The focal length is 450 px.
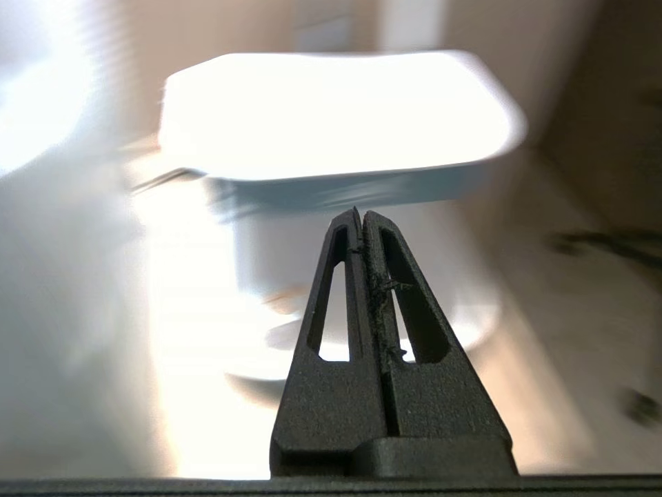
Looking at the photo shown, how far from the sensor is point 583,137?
2.23 m

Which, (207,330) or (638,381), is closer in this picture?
(207,330)

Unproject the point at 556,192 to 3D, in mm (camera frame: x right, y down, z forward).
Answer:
(1154, -288, 2314)

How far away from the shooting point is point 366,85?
0.60m

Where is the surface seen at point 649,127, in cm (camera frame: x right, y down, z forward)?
(132.5, -50.4, 187.7)

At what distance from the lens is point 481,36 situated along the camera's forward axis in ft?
2.87

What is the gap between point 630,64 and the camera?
1.91m

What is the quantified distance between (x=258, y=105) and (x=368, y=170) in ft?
0.60

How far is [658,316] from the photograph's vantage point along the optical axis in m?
1.85

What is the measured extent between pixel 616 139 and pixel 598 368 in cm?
106.0

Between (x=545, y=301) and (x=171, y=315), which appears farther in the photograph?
(x=545, y=301)

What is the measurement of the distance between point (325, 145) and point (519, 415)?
0.39 meters

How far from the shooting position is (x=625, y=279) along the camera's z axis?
1963mm

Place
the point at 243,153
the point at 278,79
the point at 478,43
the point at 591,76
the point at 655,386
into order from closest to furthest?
the point at 243,153 → the point at 278,79 → the point at 478,43 → the point at 655,386 → the point at 591,76

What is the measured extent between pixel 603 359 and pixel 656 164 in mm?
854

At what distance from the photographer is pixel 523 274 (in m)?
1.93

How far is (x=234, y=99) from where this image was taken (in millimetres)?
542

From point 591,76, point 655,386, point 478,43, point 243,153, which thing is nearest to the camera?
point 243,153

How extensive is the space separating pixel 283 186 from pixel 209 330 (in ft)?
0.81

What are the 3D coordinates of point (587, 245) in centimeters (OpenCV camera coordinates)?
(117.6, -1.4, 207.7)

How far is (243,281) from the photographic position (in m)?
0.57

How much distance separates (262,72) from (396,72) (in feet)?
0.60

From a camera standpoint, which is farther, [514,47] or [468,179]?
[514,47]
